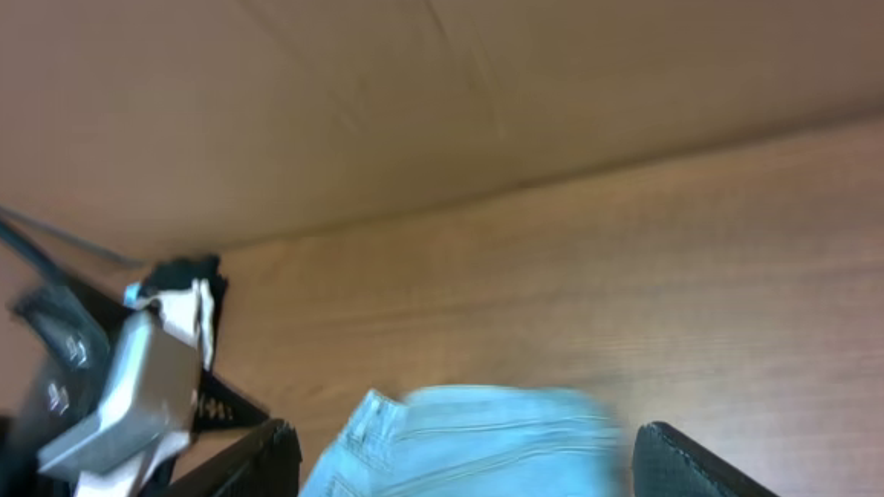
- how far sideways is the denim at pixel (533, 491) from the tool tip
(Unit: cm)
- For the denim at pixel (533, 491): 5.1 cm right.
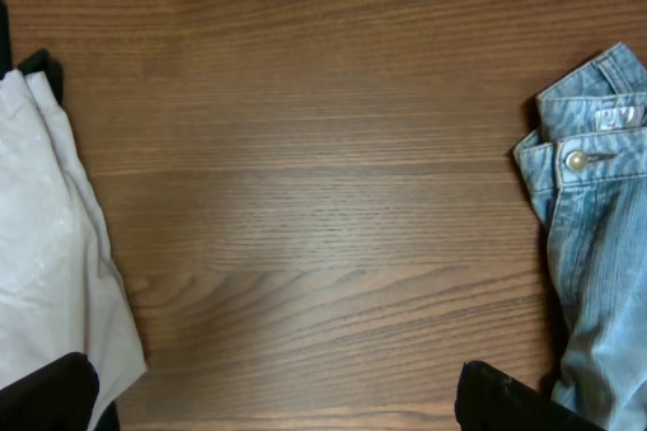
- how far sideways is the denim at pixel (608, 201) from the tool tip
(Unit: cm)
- For the denim at pixel (608, 201): 27.7 cm right.
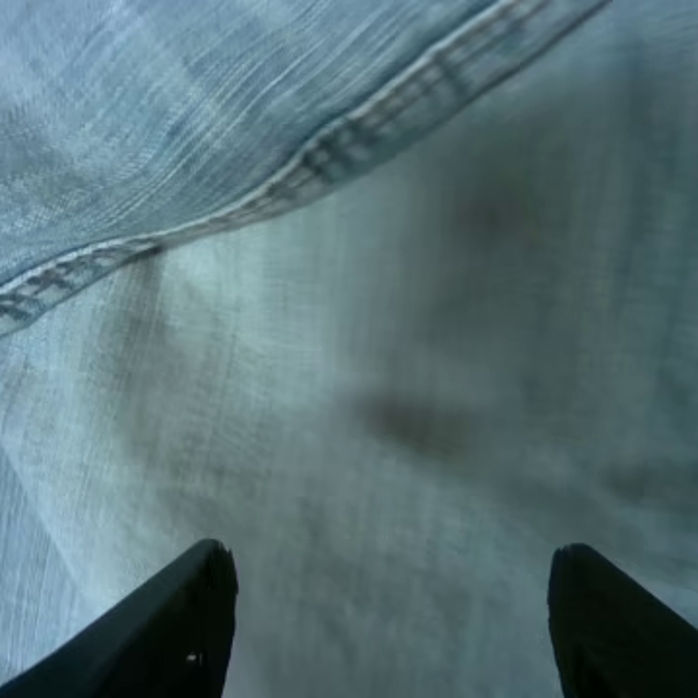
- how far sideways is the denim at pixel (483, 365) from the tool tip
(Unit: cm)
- For the denim at pixel (483, 365): 1.8 cm right.
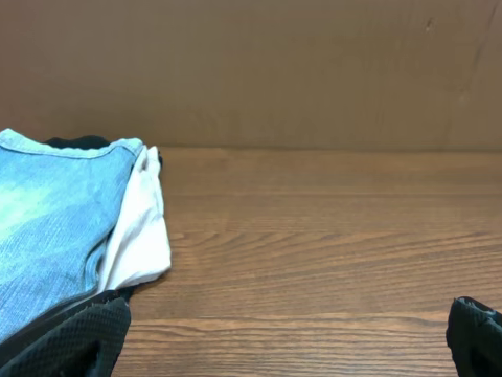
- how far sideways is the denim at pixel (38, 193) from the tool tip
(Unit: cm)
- For the denim at pixel (38, 193): 29.1 cm left.
